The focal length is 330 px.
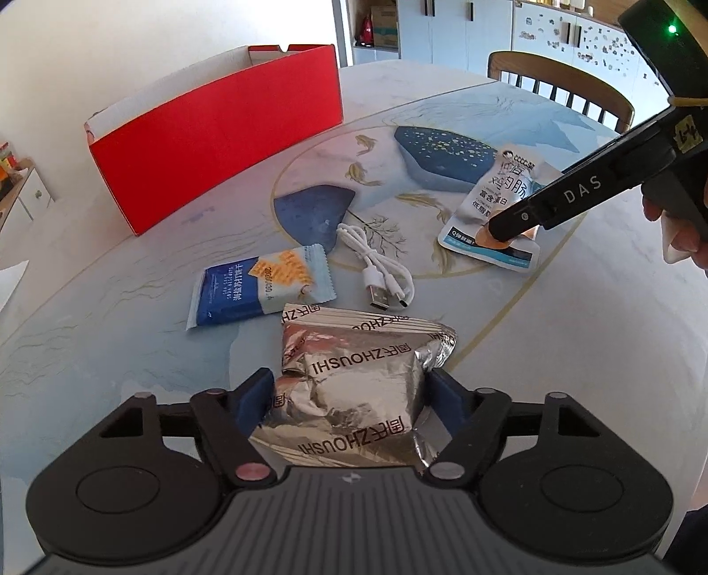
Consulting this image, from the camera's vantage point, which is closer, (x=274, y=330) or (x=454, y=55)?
(x=274, y=330)

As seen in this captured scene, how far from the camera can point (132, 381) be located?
6.97 inches

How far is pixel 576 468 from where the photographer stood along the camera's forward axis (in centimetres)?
5.0

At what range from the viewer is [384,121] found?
37.3cm

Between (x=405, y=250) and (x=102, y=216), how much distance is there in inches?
14.19

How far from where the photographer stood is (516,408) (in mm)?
87

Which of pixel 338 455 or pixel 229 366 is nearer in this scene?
pixel 338 455

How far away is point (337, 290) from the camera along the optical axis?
0.682 ft

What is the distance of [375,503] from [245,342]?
15.5 centimetres

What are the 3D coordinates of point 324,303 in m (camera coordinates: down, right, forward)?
(0.005, -0.015, 0.201)

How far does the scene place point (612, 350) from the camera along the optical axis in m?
0.157

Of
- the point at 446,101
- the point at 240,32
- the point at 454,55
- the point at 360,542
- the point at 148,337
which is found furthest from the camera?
the point at 454,55

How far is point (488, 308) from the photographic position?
0.188 meters

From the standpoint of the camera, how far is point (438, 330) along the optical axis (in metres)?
0.151

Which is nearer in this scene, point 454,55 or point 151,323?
point 151,323

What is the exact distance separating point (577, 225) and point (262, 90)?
0.318m

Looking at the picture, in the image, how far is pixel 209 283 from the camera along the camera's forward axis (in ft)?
0.678

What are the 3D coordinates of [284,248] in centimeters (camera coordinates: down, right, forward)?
(-3.4, -4.8, 23.9)

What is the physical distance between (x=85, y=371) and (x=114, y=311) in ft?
0.184

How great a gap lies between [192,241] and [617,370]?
12.95 inches

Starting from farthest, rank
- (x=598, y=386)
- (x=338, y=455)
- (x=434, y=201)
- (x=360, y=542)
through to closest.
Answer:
(x=434, y=201) > (x=598, y=386) > (x=338, y=455) > (x=360, y=542)

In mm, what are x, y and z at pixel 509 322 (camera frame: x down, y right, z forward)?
(17, 95, 181)

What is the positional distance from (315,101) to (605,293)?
0.343 m
